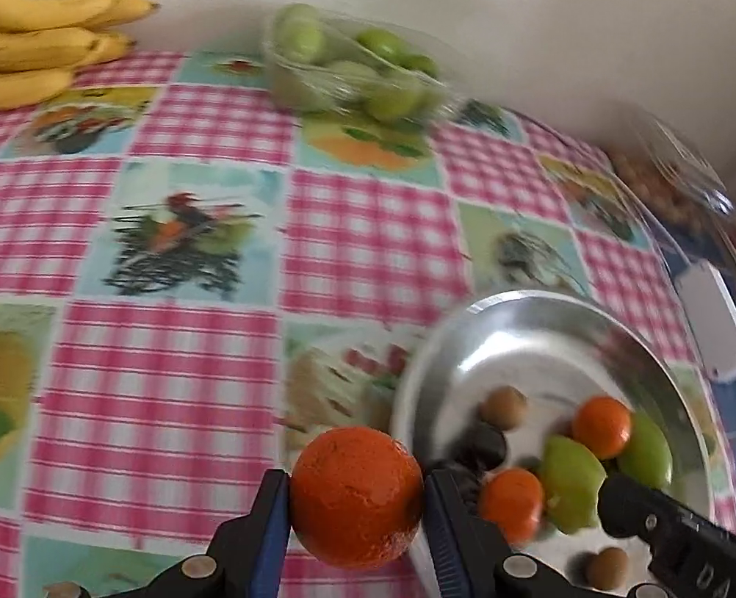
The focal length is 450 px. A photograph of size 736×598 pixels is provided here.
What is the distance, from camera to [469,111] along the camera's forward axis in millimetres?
456

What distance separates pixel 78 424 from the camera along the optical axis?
0.179 m

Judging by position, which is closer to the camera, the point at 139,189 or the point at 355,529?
the point at 355,529

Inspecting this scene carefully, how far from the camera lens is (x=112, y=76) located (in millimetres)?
354

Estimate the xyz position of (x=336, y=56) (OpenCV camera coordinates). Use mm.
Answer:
(-27, -221, 366)

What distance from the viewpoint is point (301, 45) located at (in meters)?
0.325

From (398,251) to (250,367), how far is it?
0.127 metres

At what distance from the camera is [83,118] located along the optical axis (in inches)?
11.99

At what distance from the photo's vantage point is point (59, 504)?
15.4 centimetres

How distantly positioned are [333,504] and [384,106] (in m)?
0.346

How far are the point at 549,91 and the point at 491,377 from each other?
15.55 inches

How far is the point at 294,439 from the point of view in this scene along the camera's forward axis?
0.679 ft

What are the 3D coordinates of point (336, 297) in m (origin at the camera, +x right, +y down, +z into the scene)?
(-0.018, -0.001, 0.261)

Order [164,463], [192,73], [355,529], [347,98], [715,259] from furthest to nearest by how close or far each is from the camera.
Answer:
[715,259] > [192,73] > [347,98] > [164,463] > [355,529]

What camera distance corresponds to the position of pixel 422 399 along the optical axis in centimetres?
21.6

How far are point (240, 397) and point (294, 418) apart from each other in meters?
0.029

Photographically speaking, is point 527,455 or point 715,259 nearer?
point 527,455

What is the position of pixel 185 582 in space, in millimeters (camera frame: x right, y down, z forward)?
(-31, 47, 60)

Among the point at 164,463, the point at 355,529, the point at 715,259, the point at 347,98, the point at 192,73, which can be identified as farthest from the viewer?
the point at 715,259

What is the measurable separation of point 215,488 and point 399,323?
138 mm

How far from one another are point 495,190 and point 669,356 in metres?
0.208

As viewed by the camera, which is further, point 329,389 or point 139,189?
point 139,189

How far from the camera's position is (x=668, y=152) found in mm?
405
